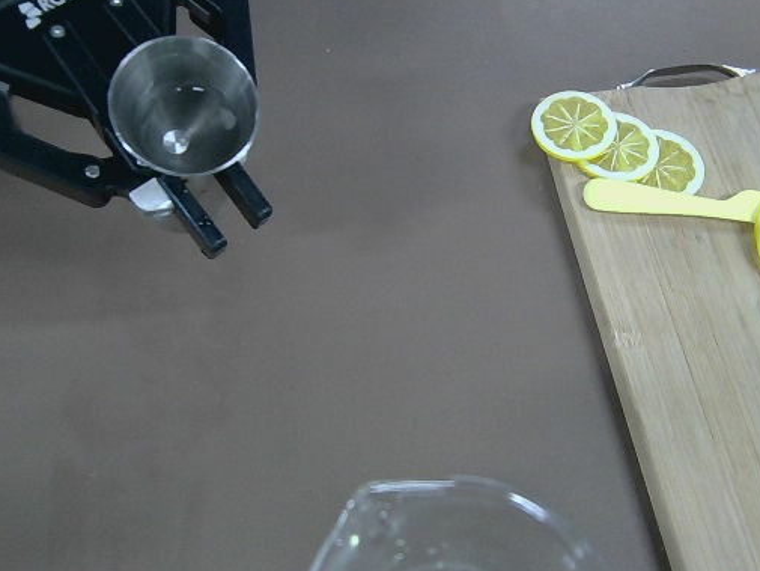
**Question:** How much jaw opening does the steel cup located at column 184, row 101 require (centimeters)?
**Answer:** 5.0 centimeters

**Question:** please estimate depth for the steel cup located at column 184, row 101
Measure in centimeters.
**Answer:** 25.6 centimeters

